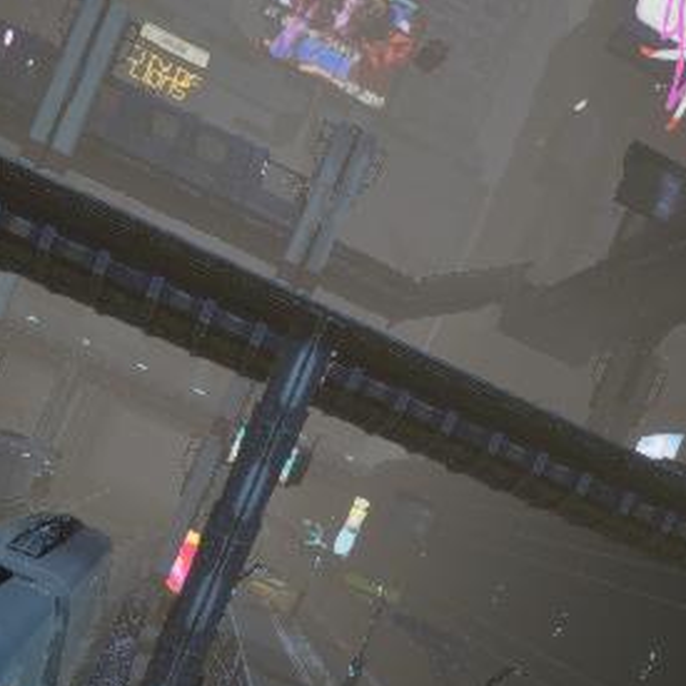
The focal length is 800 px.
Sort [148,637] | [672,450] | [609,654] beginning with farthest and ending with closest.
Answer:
[672,450] > [148,637] > [609,654]

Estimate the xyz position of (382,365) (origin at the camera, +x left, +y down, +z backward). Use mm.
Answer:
(-966, 714, -20258)

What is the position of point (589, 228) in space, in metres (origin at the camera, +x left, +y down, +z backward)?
(-23.54, -10.01, -81.97)

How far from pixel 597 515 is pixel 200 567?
10.7m

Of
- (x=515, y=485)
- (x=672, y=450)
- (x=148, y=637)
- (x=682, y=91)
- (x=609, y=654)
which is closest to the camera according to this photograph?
(x=515, y=485)

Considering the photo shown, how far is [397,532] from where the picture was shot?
5154cm

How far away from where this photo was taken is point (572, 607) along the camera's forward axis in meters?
27.7

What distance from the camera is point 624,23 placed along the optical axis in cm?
6372

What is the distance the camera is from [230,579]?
19.0 metres

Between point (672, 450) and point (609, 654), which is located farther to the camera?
point (672, 450)

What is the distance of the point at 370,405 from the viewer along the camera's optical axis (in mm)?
20783

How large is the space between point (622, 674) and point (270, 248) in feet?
102

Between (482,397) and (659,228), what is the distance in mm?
21097

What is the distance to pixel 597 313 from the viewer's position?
147 feet

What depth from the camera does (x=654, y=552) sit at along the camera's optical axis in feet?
73.3

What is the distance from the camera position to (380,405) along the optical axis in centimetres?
2054

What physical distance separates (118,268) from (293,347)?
4546 millimetres

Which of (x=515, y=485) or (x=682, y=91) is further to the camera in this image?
(x=682, y=91)

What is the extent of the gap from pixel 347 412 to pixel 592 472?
22.0 ft

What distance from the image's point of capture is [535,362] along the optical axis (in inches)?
3117

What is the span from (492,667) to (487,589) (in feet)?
16.0

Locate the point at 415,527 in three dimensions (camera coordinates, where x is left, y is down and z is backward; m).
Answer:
(-4.15, 10.78, -44.95)
